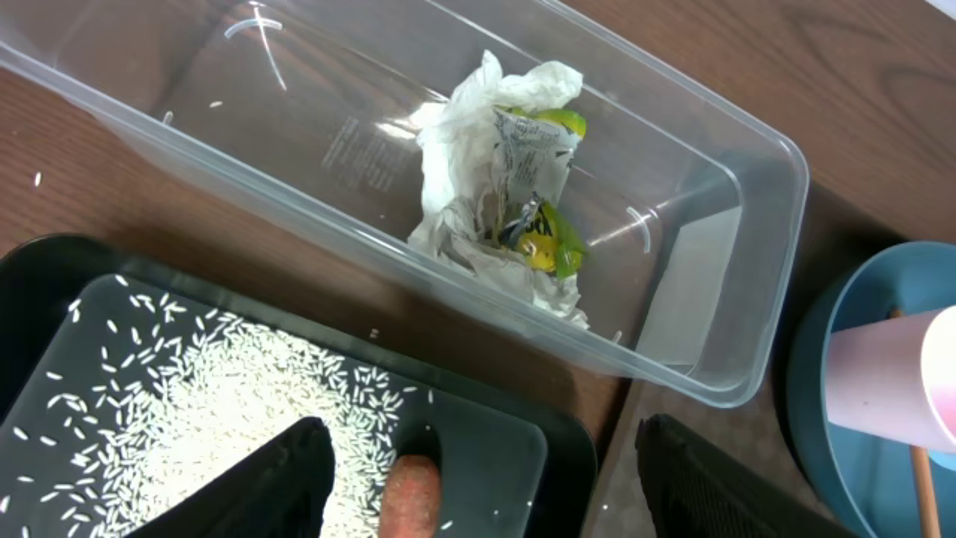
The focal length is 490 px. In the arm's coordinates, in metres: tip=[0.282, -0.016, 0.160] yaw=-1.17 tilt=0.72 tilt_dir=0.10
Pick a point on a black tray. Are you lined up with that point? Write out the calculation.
Black tray: at (48, 269)
Where the gripper would land, going straight down: (397, 401)
Error right in the image ≈ -0.156 m
Error up in the image ≈ 0.055 m
Image right, in the arm's axes = (cos(yaw), sin(yaw)) = (cos(-1.17), sin(-1.17)) = (0.390, -0.921)
Image up, in the arm's axes = (-sin(yaw), cos(yaw)) = (0.921, 0.390)
Move = error right × image right + error up × image up = -0.156 × (0.390, -0.921) + 0.055 × (0.921, 0.390) = (-0.010, 0.165) m
New position = tip + move = (0.282, -0.016) + (-0.010, 0.165) = (0.272, 0.149) m
Length of the move = √((-0.010)² + 0.165²) = 0.165 m
Lined up (within 0.02 m)? 0.165 ≥ 0.02, so no
